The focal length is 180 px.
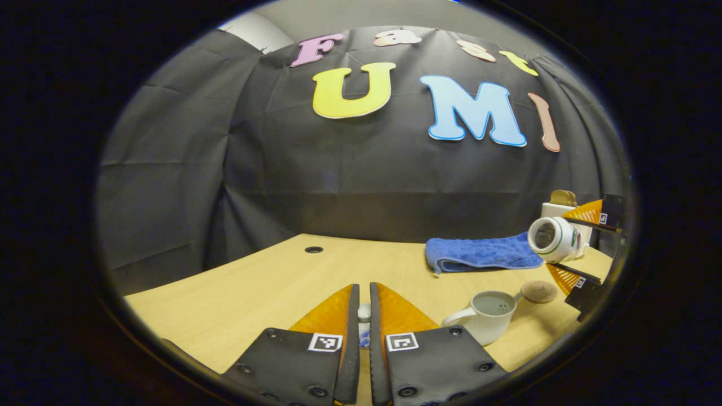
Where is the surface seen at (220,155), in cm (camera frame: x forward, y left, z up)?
(58.9, 64.1, 26.2)

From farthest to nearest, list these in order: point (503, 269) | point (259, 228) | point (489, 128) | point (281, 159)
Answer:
point (259, 228) → point (281, 159) → point (489, 128) → point (503, 269)

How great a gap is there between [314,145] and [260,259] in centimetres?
48.5

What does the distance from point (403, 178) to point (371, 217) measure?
190 millimetres

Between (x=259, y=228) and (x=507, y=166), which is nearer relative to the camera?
(x=507, y=166)

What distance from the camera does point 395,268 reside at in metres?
0.43

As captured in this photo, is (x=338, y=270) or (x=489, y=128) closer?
(x=338, y=270)

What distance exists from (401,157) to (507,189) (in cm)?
40.4

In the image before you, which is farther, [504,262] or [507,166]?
[507,166]

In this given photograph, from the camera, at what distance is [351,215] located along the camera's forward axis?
66.8 cm

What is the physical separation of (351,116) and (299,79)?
38.5 cm

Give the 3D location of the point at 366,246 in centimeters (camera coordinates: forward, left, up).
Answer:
(61.7, -0.3, -15.2)

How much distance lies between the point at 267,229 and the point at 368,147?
1.938ft

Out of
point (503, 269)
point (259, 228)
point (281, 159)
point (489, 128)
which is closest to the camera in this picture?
point (503, 269)

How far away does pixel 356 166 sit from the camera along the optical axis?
621mm

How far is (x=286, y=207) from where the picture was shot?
2.362 ft

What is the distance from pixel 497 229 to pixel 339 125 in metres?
0.72

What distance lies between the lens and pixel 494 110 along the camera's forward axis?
0.45 meters

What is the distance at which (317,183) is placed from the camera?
0.66 meters

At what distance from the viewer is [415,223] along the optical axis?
0.62 m

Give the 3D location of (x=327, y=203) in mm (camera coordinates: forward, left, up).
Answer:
(676, 142, 17)

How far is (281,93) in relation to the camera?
60.7cm

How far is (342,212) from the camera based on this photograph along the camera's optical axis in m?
0.67
